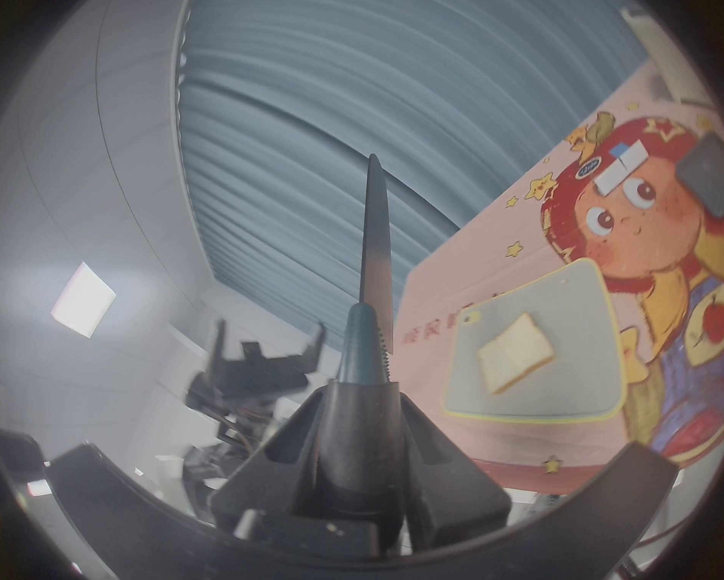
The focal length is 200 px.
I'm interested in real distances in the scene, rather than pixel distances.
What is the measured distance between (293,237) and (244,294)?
7.316 feet

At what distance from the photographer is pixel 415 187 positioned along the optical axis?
0.93 meters

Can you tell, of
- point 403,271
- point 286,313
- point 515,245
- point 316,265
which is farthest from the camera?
point 286,313

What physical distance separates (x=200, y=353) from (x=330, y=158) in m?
3.24

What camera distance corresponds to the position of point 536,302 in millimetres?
223

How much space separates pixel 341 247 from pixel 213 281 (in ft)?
10.04

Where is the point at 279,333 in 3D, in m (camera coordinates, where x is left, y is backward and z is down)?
(1.466, -3.319, 0.768)

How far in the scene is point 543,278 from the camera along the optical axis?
0.743 feet

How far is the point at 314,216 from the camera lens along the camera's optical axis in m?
1.39

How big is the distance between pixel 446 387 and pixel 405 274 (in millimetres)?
1273

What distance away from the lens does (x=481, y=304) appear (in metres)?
0.33

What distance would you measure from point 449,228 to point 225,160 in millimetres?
1718

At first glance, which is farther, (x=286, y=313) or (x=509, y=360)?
(x=286, y=313)

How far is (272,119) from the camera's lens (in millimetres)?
883

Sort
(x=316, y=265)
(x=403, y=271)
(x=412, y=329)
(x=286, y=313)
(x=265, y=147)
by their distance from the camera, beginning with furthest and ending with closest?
1. (x=286, y=313)
2. (x=316, y=265)
3. (x=403, y=271)
4. (x=265, y=147)
5. (x=412, y=329)

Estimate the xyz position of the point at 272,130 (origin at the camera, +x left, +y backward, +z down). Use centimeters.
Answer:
(54.4, -93.9, -96.9)

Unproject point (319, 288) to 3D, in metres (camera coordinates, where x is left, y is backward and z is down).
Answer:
(0.469, -2.145, -0.019)

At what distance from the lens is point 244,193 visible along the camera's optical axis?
4.630 ft

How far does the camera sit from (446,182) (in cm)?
88.7

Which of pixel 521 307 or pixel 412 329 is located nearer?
pixel 521 307

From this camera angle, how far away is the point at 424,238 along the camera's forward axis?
1195mm

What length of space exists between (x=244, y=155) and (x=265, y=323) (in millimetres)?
2807

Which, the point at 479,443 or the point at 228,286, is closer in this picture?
the point at 479,443
